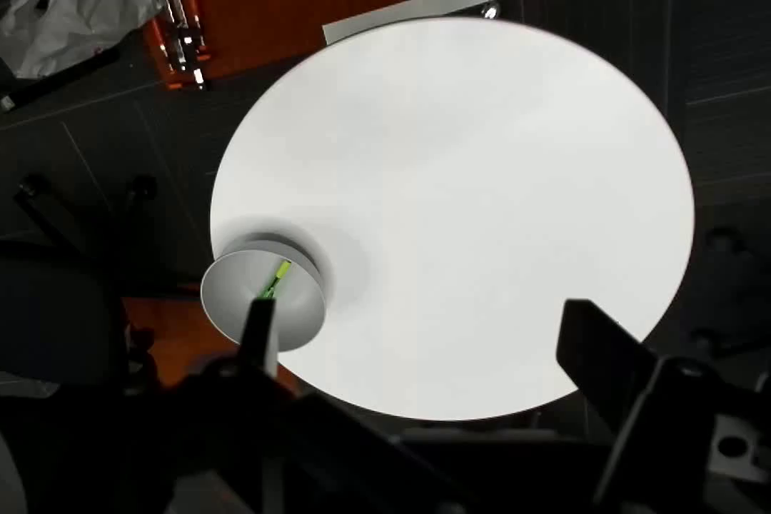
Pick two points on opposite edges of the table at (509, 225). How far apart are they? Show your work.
Actual size ≈ 59.3 cm
Edge pixels: (213, 193), (691, 246)
Size in the image = sqrt((691 - 213)^2 + (246 - 193)^2) = 481 px
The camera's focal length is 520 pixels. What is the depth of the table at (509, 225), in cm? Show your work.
Distance = focal length * actual size / size in the image = 520 * 59.3 / 481 = 64.1 cm
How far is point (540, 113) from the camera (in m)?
0.572
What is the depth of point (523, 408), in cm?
81.2
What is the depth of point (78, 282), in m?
1.190
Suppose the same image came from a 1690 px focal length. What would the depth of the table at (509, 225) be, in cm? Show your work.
Distance = focal length * actual size / size in the image = 1690 * 59.3 / 481 = 208.4 cm
